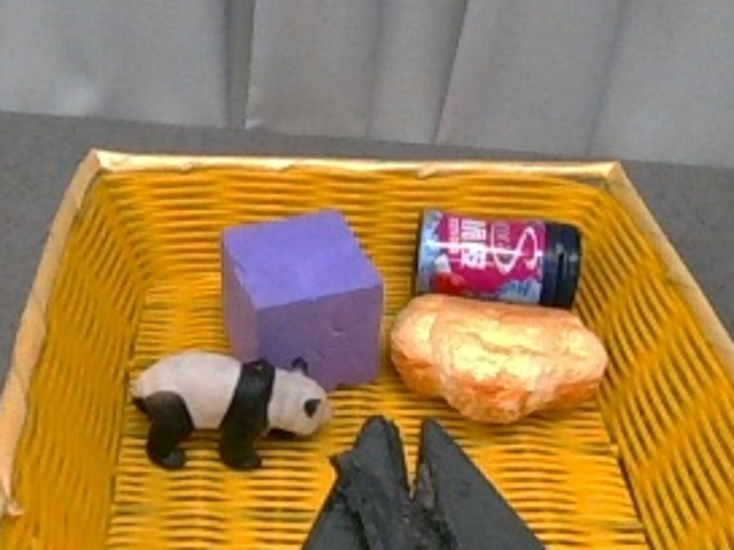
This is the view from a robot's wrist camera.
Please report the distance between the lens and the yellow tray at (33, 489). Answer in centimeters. Approximately 36.3 centimeters.
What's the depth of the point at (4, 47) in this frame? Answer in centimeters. 67.6 centimeters, roughly.
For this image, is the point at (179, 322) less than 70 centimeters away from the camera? yes
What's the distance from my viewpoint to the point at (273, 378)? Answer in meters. The point at (273, 378) sits about 0.434 meters away.
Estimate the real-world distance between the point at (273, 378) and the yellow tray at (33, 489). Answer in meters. Somewhere around 0.109 meters.
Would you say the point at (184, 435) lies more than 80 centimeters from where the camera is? no
